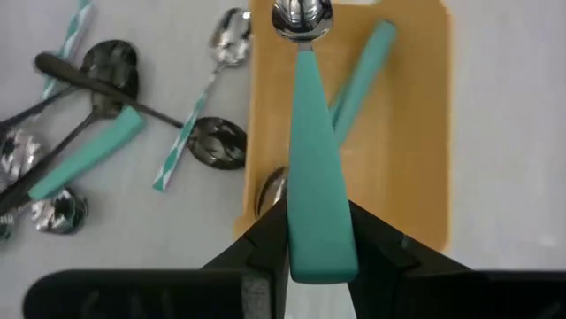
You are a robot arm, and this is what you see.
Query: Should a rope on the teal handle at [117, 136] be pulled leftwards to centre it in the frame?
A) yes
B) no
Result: B
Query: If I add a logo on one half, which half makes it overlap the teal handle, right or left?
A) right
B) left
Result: B
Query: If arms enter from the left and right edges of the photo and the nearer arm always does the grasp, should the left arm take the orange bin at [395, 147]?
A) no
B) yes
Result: A
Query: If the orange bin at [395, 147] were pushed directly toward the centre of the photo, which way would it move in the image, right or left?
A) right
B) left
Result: B
